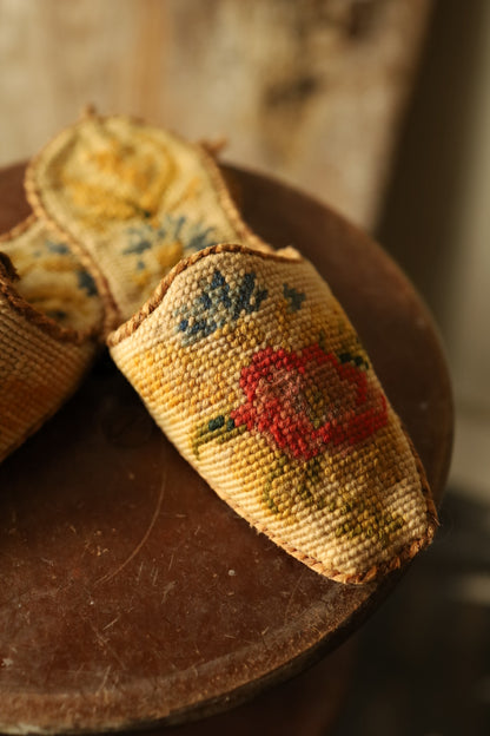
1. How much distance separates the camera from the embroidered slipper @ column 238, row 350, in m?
0.372 m.
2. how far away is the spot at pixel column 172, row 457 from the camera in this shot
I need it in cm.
40.8 cm.
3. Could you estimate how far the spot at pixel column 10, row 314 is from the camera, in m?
0.373 m.
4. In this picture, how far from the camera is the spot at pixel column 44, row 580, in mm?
378 mm.
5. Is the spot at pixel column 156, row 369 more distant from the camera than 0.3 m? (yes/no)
Yes.
